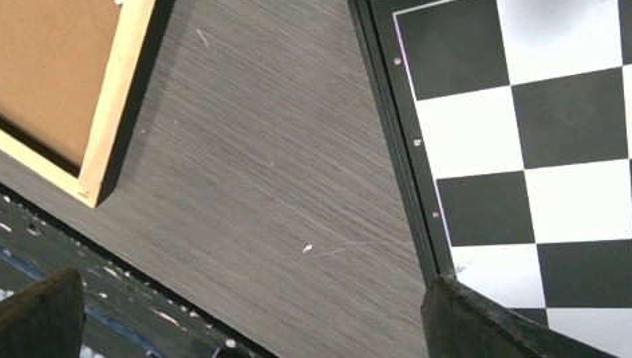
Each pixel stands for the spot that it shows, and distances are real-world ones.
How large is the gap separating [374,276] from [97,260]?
0.197 metres

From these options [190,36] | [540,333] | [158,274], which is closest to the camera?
[540,333]

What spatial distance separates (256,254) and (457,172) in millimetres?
137

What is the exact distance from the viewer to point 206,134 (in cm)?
30.3

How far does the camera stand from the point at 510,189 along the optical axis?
0.242 metres

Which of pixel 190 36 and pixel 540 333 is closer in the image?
pixel 540 333

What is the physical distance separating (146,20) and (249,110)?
6.4cm

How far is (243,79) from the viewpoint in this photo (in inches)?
10.98

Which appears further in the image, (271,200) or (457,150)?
(271,200)

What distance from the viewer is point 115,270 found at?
387 mm

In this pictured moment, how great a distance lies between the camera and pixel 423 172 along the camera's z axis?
0.250m

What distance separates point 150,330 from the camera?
41.0 cm

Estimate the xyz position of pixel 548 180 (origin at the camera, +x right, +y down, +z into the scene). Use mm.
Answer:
(90, 1, 235)

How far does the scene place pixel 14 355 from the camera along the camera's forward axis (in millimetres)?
100

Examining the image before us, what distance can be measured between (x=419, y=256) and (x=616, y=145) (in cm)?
9.3

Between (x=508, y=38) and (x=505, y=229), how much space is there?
0.082m

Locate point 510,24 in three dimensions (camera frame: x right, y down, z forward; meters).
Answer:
(0.067, -0.053, 0.210)

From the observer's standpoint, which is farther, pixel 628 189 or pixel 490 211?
pixel 490 211

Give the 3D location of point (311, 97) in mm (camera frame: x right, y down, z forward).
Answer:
(-3, -38, 273)

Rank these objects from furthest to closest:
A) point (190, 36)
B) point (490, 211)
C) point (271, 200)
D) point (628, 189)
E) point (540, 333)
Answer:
point (271, 200) > point (190, 36) > point (490, 211) > point (628, 189) > point (540, 333)

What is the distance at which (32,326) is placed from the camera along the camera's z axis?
11.0 centimetres

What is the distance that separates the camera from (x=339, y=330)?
34.7cm

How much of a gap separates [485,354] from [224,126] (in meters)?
0.212
